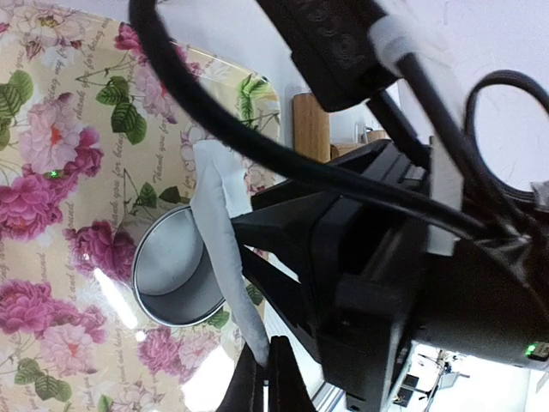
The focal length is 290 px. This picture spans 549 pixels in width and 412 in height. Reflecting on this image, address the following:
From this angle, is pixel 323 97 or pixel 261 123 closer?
pixel 323 97

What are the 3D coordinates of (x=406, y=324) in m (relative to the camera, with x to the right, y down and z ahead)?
(0.036, 0.032, 0.066)

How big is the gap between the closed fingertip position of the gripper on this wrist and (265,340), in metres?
0.015

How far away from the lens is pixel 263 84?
0.192m

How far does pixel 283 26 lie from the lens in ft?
0.218

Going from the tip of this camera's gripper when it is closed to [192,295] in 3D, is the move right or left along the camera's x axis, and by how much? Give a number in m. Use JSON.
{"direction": "left", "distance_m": 0.042}

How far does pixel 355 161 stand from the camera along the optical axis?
112mm

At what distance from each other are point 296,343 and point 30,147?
28.8cm

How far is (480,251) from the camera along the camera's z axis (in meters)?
0.061

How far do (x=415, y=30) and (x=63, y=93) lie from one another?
0.462 feet

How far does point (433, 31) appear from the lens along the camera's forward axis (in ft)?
1.299

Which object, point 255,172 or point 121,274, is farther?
point 255,172

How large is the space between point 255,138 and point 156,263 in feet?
0.418

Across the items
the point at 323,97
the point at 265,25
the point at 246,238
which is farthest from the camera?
the point at 265,25

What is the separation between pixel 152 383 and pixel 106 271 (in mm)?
84

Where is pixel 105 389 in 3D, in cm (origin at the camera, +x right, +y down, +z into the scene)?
(-9.5, 11.1, 12.9)

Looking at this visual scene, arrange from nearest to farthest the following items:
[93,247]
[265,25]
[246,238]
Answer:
[246,238] → [93,247] → [265,25]

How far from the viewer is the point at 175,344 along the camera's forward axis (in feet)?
0.546

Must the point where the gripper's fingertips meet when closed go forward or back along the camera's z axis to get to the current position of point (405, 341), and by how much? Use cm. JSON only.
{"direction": "back", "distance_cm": 2.0}

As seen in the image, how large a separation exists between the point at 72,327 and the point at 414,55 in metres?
0.173

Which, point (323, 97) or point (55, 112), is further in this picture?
point (55, 112)

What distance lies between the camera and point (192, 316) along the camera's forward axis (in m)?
0.137

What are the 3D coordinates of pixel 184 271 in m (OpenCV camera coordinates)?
(-0.048, 0.041, 0.163)

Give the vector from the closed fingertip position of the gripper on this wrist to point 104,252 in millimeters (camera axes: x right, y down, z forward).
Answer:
(-83, -25, 37)

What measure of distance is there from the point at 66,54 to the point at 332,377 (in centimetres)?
17.1

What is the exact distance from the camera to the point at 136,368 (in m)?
0.145

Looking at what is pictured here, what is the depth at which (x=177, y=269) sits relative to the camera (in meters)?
0.159
